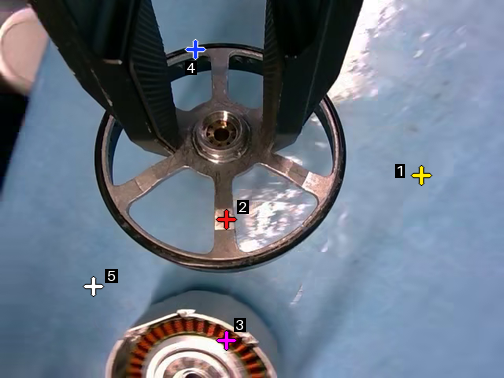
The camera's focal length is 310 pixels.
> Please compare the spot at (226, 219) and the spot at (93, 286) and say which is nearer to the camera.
the spot at (226, 219)
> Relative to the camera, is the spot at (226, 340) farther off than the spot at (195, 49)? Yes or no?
yes
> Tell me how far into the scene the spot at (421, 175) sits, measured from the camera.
158 mm
